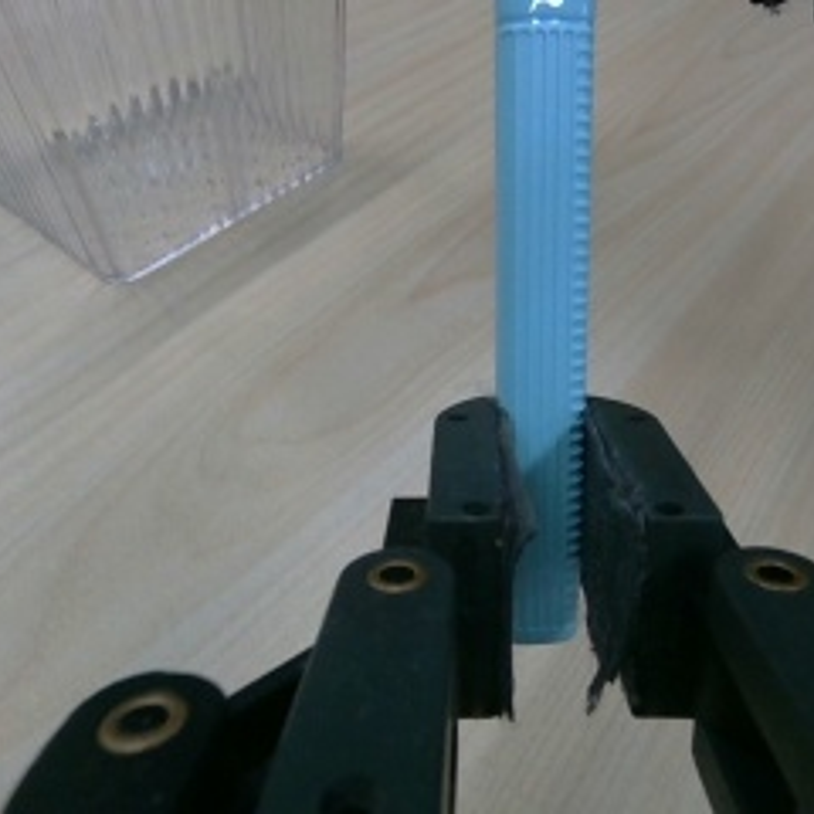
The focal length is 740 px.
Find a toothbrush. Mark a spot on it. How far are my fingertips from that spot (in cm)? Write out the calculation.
Where the fingertips would meet: pixel (548, 448), depth ≈ 11.2 cm
Toothbrush: pixel (547, 344), depth ≈ 8.6 cm
Forward = object depth - fingertip depth = 8.6 - 11.2 = -2.6 cm
Right of the fingertips ≈ -0.3 cm
Down from the fingertips ≈ -1.4 cm
Straight-line distance = √(forward² + right² + down²) = √((-2.6)² + (-0.3)² + (-1.4)²) = 3.0 cm
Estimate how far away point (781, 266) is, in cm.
26.0
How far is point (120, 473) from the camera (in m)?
0.181
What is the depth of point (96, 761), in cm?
5.0
